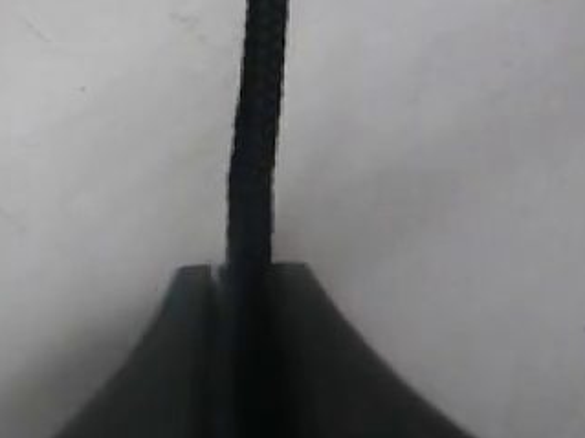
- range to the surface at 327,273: 0.171m.
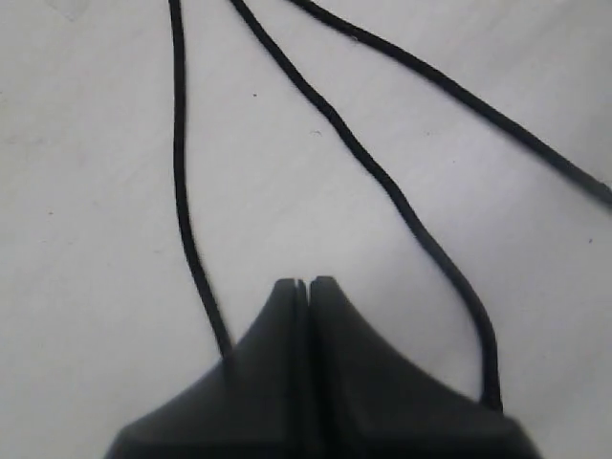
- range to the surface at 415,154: 0.255m.
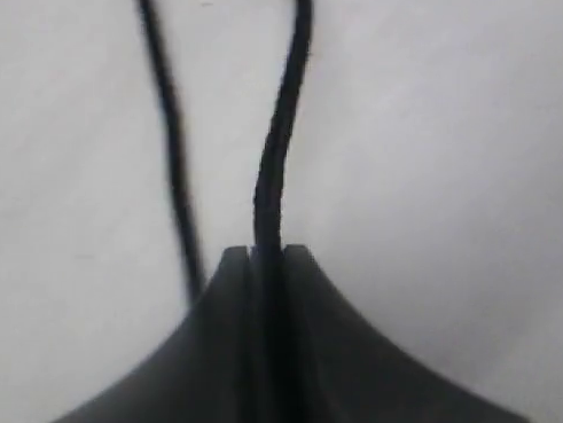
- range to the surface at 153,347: 0.188m.
